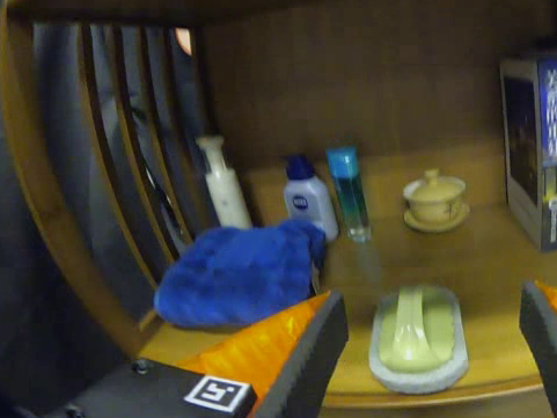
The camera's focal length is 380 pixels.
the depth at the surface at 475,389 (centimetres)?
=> 23.1 centimetres or so.
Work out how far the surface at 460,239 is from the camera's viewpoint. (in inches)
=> About 17.5 inches.
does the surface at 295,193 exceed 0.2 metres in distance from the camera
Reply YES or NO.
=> YES.
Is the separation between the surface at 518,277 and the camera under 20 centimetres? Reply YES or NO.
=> NO.
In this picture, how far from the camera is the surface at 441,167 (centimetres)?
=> It's about 51.2 centimetres away.
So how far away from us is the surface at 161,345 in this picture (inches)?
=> Roughly 15.2 inches.
